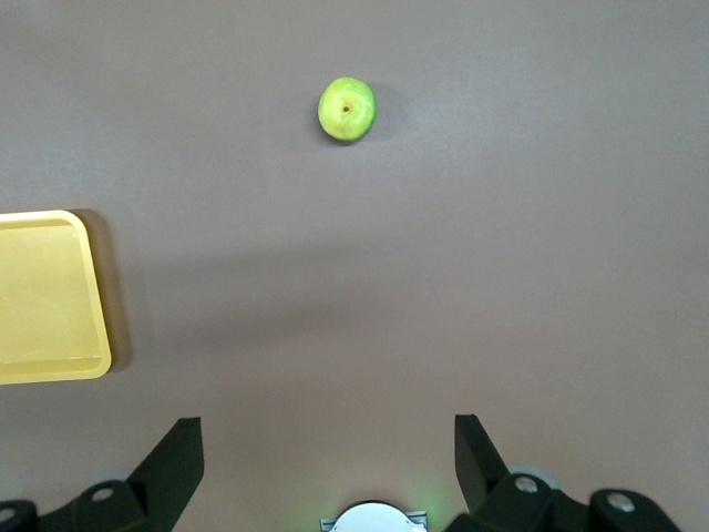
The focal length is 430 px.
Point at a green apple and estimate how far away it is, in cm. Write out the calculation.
Location: (348, 104)
Edge pixels: (347, 78), (347, 141)
Size in the image = 141 - 78 = 63 px
True size ≈ 7.8 cm
Depth = focal length * true size / size in the image = 430 * 7.8 / 63 = 53.2 cm
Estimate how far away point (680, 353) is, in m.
0.671
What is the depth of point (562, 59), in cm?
58.7
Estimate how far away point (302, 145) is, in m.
0.618
